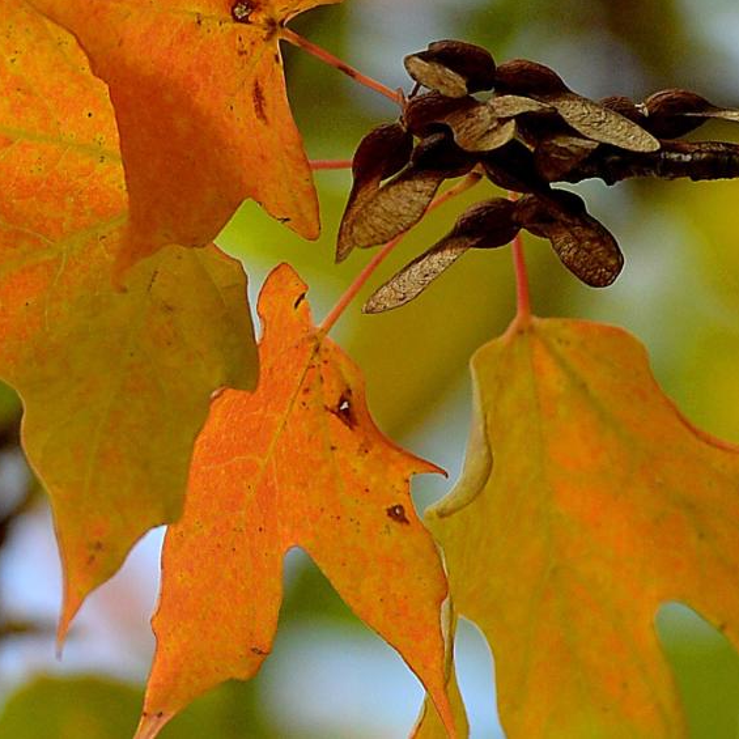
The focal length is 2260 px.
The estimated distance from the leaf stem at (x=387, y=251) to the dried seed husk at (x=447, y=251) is 4 centimeters.
